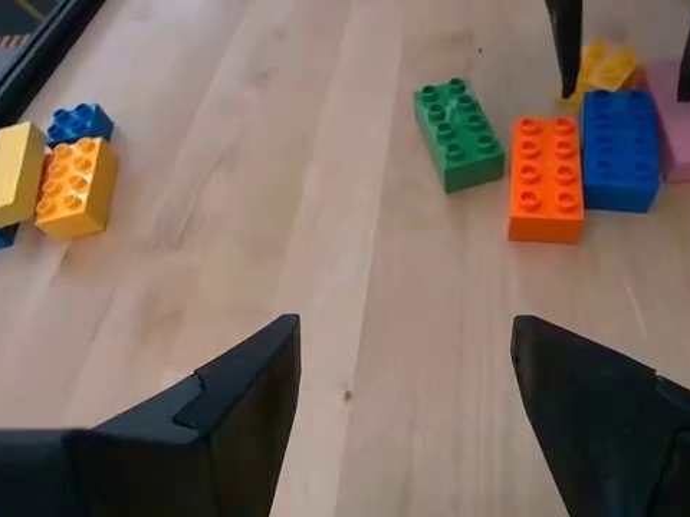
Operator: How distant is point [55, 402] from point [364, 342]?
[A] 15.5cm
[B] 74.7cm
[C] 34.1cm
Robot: [A] 15.5cm
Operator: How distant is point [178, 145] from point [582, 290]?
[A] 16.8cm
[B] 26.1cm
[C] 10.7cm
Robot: [B] 26.1cm
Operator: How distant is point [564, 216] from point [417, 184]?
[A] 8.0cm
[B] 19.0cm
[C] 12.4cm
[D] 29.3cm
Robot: [A] 8.0cm
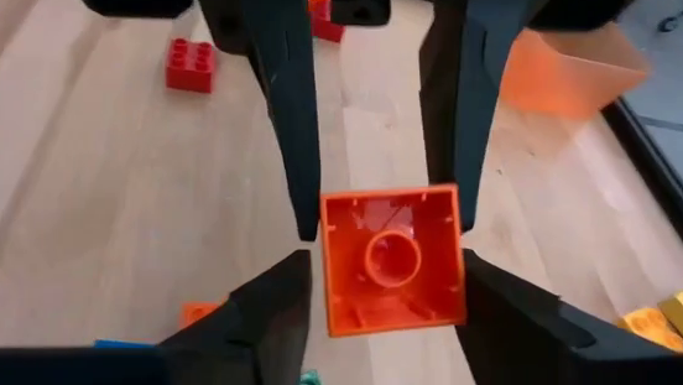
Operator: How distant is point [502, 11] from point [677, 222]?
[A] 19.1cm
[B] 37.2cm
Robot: [B] 37.2cm
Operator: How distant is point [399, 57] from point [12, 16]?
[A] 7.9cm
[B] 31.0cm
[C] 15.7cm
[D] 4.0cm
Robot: [B] 31.0cm
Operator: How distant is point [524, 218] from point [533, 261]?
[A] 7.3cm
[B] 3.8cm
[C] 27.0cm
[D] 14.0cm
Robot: [B] 3.8cm
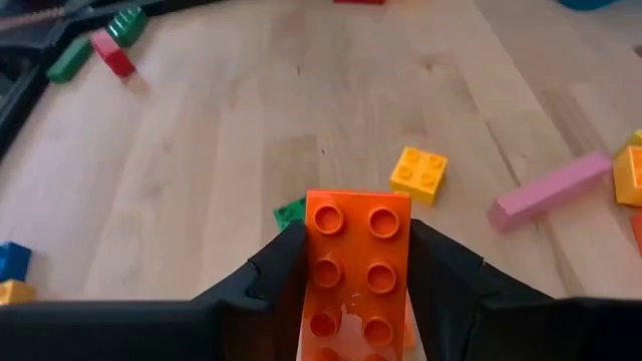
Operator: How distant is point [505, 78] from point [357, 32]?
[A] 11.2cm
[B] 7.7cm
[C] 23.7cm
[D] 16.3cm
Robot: [D] 16.3cm
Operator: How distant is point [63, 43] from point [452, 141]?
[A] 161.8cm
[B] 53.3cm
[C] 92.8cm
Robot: [B] 53.3cm
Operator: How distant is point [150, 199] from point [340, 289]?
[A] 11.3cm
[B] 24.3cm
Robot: [B] 24.3cm
